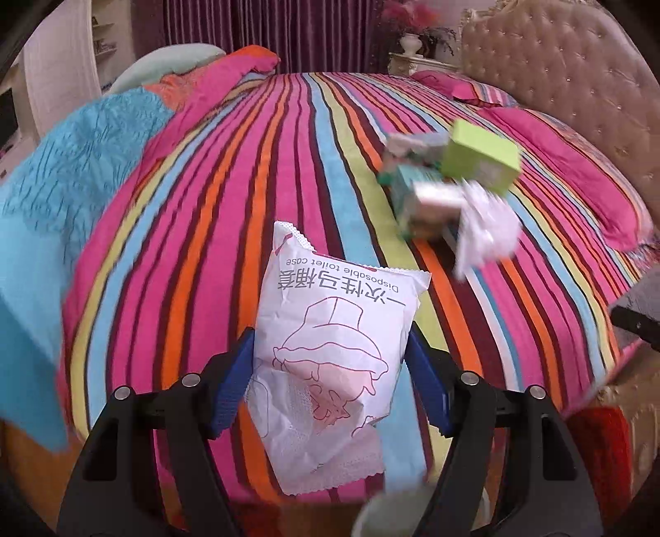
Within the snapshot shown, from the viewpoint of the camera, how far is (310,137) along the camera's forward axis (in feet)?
1.343

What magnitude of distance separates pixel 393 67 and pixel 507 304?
204.8 cm

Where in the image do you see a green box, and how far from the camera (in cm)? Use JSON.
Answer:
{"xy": [480, 158], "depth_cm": 20.5}

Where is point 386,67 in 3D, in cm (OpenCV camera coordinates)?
(50.2, -178.4, 167.8)

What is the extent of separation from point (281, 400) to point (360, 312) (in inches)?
1.93

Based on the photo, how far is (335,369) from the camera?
8.8cm

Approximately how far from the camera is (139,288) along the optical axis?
0.209 m

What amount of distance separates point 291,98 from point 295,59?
1.948m

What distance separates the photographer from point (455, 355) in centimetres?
17.5

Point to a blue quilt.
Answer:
(74, 165)

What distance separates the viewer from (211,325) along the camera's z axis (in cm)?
19.1

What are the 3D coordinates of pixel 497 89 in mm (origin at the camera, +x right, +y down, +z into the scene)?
(760, -816, 735)

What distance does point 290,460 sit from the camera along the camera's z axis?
0.270 feet

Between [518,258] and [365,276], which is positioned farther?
[518,258]

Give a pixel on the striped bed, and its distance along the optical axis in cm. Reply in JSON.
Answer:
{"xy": [231, 174], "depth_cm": 33.3}

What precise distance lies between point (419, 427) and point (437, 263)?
5.92 inches

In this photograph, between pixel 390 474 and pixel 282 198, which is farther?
pixel 282 198

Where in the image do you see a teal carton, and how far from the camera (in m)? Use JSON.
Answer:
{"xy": [413, 193], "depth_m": 0.210}

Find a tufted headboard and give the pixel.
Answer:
(577, 70)

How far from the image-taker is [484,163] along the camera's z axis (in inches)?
8.12

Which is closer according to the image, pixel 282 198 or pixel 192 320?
pixel 192 320

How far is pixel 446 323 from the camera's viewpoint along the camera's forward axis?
0.631 ft
